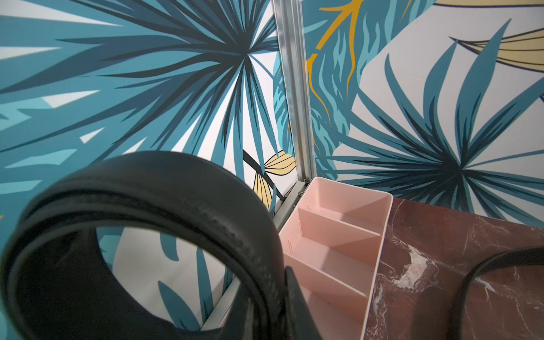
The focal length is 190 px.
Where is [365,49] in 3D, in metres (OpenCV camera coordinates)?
(0.155, -0.173, 0.300)

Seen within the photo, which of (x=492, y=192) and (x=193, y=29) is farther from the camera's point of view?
(x=492, y=192)

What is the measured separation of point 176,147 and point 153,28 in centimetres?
10.7

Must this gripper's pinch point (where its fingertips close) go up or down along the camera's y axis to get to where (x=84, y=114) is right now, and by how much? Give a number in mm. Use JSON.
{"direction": "up", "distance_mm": 89}

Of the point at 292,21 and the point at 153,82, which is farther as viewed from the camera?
the point at 292,21

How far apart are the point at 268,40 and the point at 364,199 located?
288 mm

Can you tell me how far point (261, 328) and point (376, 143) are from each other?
0.38m

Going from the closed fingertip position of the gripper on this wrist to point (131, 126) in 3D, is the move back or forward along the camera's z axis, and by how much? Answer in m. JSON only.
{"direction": "forward", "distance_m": 0.082}

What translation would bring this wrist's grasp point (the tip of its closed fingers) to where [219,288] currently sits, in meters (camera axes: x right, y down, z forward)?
(-0.074, 0.123, 0.200)

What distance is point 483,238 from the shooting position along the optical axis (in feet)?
0.88

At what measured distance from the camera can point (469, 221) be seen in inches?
11.46

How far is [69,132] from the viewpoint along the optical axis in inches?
5.70

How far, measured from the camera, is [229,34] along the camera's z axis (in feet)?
0.83

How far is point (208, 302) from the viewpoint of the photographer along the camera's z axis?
279 millimetres

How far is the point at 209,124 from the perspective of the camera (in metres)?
0.25

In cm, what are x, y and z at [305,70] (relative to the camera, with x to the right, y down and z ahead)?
(7.3, -17.2, 36.5)

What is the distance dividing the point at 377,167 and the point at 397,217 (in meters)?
0.11

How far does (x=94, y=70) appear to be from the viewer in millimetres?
152

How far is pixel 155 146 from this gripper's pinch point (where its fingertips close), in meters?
0.17

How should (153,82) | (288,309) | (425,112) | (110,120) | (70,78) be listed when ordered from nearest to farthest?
(288,309) < (70,78) < (110,120) < (153,82) < (425,112)

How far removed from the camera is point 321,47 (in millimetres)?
334

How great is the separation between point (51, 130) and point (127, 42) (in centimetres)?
8.9

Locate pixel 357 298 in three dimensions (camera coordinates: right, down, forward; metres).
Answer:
(0.093, 0.125, 0.194)

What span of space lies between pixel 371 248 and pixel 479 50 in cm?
26.7

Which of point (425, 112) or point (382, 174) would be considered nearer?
point (425, 112)

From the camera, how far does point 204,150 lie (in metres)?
0.24

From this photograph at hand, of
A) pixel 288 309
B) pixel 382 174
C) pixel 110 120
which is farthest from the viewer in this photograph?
pixel 382 174
